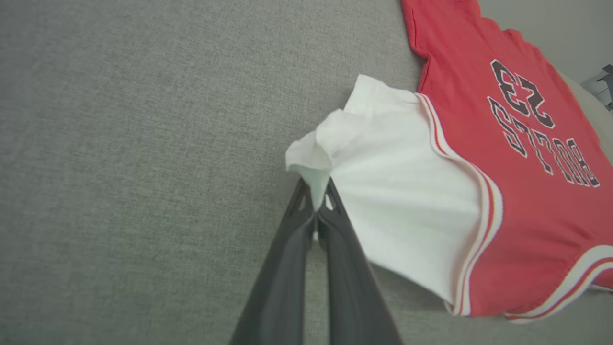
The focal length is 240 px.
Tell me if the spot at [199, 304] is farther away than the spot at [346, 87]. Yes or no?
No

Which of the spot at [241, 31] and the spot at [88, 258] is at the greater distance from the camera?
The spot at [241, 31], it's more distant.

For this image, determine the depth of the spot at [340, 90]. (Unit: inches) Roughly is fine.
About 7 in.

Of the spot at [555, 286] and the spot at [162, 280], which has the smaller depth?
The spot at [162, 280] sits closer.

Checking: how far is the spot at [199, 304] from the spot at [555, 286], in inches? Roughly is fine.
Straight line: 9 in.

